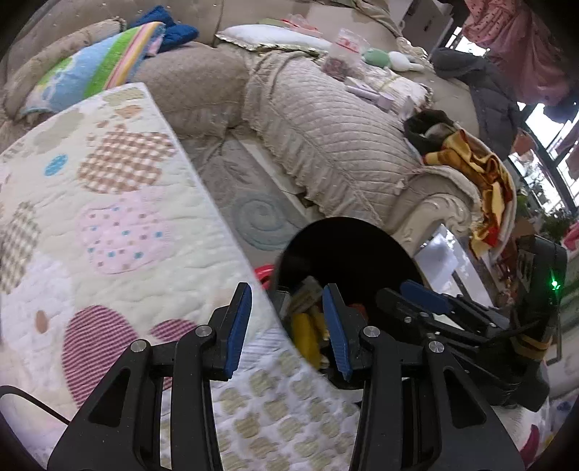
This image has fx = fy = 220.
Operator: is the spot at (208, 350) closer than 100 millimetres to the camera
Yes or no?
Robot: yes
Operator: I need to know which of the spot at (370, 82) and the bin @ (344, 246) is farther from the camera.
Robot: the spot at (370, 82)
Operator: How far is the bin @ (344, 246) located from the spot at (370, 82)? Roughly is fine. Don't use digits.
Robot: nine hundred fifteen millimetres
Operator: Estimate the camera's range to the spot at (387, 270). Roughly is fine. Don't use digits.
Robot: two hundred ninety-three millimetres
